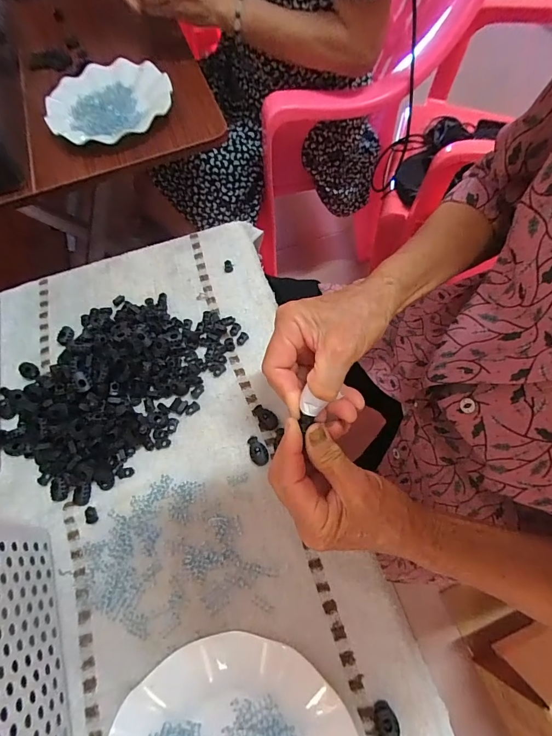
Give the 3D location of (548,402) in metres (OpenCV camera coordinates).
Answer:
(0.205, 0.026, 0.276)

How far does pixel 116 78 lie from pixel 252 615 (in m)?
0.748

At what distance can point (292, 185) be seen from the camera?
2.541 ft

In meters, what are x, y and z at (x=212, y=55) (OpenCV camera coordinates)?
(-0.126, -0.617, 0.727)

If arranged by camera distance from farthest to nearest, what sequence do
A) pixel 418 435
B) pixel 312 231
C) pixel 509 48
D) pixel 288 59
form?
pixel 509 48
pixel 312 231
pixel 288 59
pixel 418 435

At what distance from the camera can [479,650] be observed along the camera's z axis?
642 mm

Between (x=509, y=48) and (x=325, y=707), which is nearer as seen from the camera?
(x=325, y=707)

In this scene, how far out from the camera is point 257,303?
1.432 feet

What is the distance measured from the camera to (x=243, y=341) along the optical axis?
1.368ft

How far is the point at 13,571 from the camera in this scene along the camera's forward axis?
282 millimetres

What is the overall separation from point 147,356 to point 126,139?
34.1cm

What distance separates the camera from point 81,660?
307 mm

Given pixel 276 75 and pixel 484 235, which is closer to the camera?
pixel 484 235

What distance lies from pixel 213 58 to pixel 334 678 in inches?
38.69

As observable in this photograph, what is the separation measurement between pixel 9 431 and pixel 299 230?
88.4 centimetres

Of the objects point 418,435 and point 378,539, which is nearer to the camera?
point 378,539

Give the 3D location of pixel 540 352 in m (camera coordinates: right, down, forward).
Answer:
(0.194, -0.011, 0.270)

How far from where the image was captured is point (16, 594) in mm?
278

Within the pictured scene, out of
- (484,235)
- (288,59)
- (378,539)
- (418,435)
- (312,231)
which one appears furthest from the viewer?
(312,231)

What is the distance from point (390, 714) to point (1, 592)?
297mm

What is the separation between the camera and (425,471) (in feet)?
1.296

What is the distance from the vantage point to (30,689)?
0.847 feet

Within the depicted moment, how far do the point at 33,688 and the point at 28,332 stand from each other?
1.158ft
